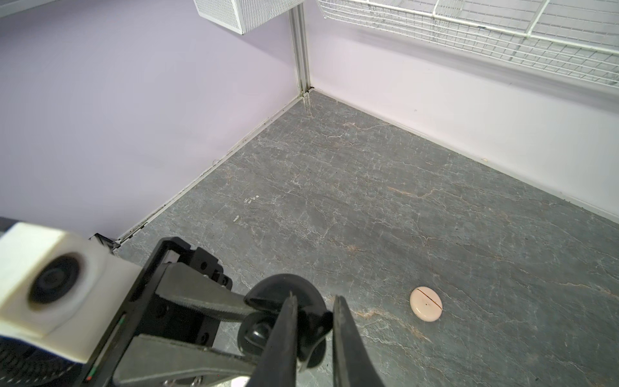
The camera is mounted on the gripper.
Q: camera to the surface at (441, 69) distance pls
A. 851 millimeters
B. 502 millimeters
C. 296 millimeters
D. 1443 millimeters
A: B
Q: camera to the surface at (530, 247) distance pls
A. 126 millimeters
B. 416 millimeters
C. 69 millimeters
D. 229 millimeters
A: B
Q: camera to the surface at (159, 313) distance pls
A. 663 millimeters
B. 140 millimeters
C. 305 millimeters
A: B
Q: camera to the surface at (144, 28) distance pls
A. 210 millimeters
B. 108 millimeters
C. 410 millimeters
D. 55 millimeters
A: C
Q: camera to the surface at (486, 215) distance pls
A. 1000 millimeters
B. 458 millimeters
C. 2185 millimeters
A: B
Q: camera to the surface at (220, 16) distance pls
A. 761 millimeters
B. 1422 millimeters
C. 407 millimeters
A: C
